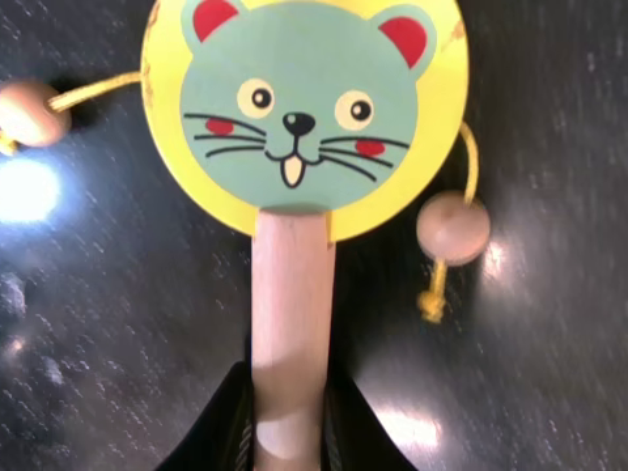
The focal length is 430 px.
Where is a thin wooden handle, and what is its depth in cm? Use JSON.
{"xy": [292, 247], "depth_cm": 7.2}
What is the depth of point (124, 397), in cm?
10.8
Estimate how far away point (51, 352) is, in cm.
10.6
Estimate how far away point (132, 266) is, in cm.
9.4
